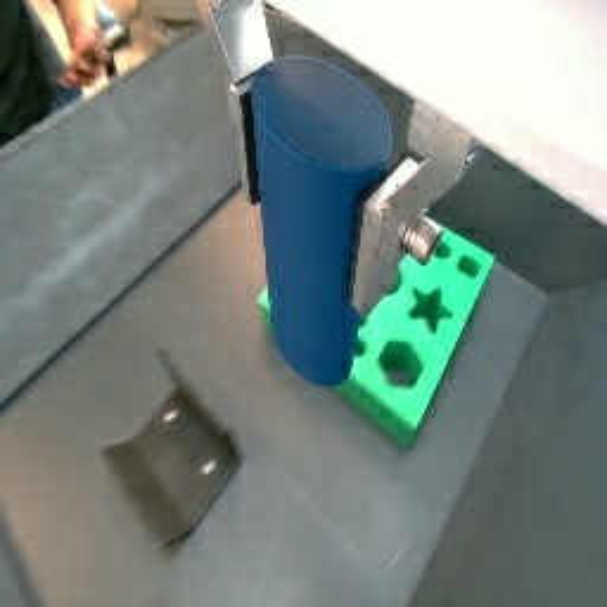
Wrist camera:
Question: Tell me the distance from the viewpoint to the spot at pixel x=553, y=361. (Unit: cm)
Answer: 43.9 cm

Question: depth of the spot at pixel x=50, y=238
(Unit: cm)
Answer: 53.7 cm

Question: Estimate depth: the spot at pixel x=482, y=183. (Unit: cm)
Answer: 53.8 cm

